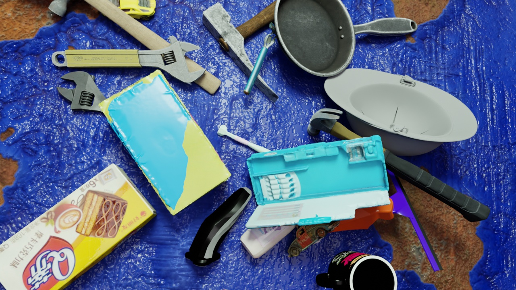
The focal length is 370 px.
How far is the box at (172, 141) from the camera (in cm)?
62.9
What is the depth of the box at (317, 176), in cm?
59.0
